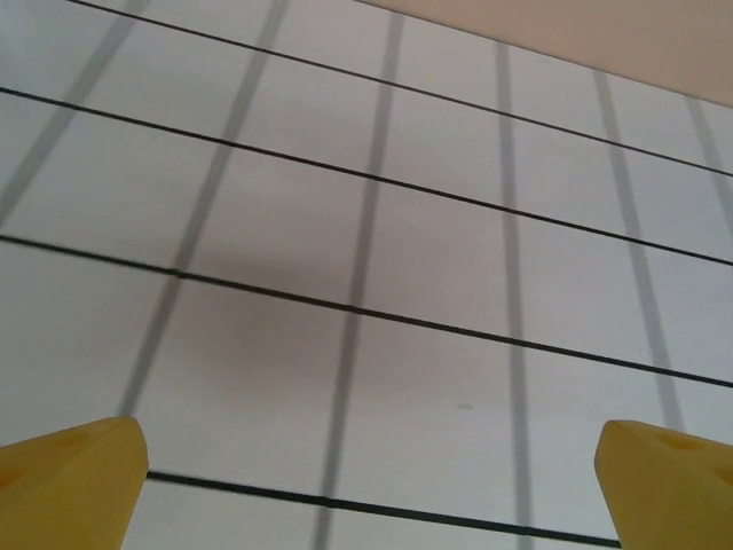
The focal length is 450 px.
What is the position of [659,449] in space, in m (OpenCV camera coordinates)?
(0.051, 0.029, 0.077)

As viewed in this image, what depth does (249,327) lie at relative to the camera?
0.24 metres

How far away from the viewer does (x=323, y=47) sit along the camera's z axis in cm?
36.5

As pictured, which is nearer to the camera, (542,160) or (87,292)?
(87,292)

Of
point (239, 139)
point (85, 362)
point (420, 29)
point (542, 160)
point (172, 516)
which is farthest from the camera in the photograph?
point (420, 29)

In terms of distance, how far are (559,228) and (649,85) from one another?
0.24 meters

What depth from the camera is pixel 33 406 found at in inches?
8.07

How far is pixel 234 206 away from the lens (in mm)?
277

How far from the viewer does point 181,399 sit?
219mm

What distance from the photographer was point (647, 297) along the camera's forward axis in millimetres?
309

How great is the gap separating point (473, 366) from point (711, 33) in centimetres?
38.0

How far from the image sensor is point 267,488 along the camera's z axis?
20.9 cm

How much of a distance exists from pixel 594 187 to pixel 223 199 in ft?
0.91

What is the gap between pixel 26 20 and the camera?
0.32 meters

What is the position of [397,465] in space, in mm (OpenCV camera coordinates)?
(17, 94, 225)

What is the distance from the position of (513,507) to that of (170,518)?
163 mm

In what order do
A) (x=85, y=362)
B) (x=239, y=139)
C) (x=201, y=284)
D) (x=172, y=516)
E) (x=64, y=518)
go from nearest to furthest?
(x=64, y=518), (x=172, y=516), (x=85, y=362), (x=201, y=284), (x=239, y=139)

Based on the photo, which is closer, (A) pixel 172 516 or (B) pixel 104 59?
(A) pixel 172 516

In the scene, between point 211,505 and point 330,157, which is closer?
point 211,505

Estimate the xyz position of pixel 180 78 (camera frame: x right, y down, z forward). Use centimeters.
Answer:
(-13.0, -14.0, 31.7)

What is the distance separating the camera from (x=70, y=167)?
267 millimetres

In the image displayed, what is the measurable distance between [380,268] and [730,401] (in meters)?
0.24

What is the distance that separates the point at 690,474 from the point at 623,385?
233 mm
